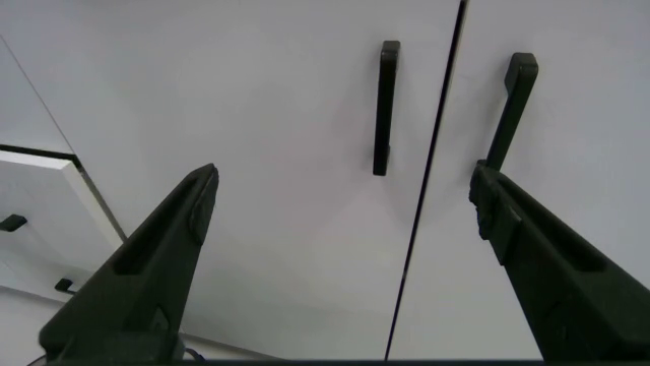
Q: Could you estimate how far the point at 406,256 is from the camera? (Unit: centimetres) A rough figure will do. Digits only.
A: 35
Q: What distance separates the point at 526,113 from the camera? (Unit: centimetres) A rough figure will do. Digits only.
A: 23
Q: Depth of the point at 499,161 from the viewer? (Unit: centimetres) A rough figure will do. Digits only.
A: 23
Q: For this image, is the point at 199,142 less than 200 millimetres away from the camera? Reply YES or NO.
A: NO
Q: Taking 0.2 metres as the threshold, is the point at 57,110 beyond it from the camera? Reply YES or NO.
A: YES
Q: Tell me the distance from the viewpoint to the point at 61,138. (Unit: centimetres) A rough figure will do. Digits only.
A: 38
